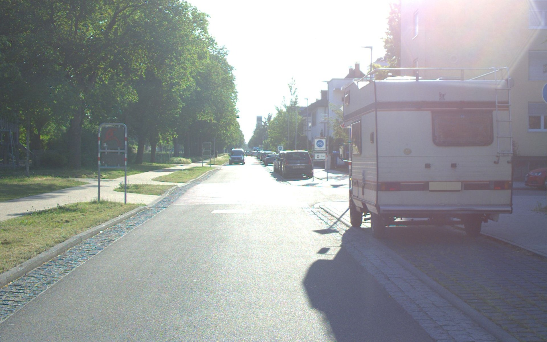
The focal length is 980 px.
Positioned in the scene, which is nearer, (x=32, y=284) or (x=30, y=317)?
(x=30, y=317)

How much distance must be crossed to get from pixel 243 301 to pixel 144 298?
1082 mm

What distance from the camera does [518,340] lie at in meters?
8.13

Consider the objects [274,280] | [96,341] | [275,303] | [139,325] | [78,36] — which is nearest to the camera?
[96,341]

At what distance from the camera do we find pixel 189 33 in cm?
5077

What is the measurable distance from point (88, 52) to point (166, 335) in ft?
123

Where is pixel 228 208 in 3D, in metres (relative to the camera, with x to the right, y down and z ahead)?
(-1.16, 1.07, 26.01)

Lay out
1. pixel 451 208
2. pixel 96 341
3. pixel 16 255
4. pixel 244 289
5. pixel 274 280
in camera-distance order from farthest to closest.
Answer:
pixel 451 208, pixel 16 255, pixel 274 280, pixel 244 289, pixel 96 341

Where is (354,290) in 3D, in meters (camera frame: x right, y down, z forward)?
(0.92, 1.36, 10.87)

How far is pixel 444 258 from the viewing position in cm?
1404

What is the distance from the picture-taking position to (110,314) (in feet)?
29.9

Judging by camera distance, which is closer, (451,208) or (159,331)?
(159,331)

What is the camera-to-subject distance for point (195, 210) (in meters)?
25.1

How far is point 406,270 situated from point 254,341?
17.5ft

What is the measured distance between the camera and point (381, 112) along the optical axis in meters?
15.4

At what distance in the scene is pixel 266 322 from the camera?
872 centimetres

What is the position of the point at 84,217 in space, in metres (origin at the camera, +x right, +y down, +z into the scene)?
(-4.02, 1.07, 20.91)

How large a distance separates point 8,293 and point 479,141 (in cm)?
779

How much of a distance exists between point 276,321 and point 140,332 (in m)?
1.28

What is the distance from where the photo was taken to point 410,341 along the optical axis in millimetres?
8067

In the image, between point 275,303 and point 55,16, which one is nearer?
point 275,303

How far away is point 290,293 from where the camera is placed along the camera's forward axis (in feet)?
34.5

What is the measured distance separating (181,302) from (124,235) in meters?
7.86
